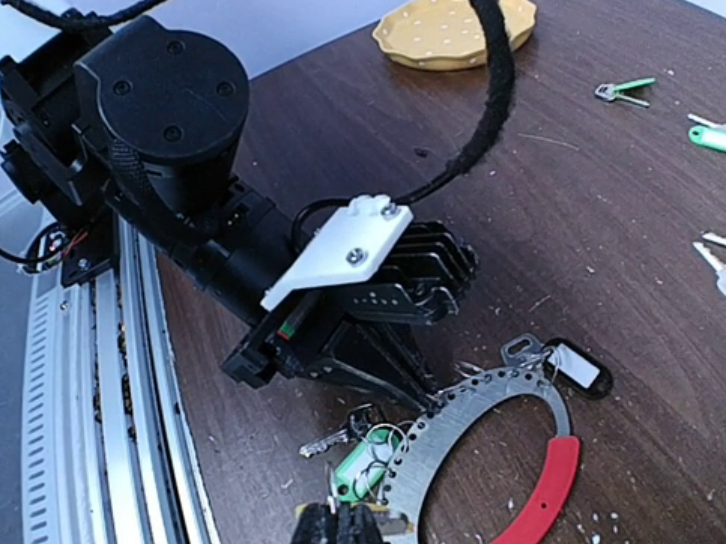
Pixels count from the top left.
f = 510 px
1. Between the spot at <513, 538> and the spot at <266, 148>, what's the distance? [mm]
Approximately 422 millimeters.
2. From the camera's viewpoint, is the spot at <266, 148> closer in than the spot at <142, 454>? Write 1 for yes and 0 for no.
0
3. depth from camera for the spot at <650, 463>
[mm]
Approximately 231 millimeters.
4. How much more distant from the viewpoint is the spot at <23, 224> than the spot at <56, 350>? [mm]
Approximately 170 millimeters.
5. Estimate depth: the spot at <618, 63>. [mm]
Approximately 450 millimeters.
6. The spot at <513, 538> is how far from the camera? [mm]
Approximately 226 millimeters.
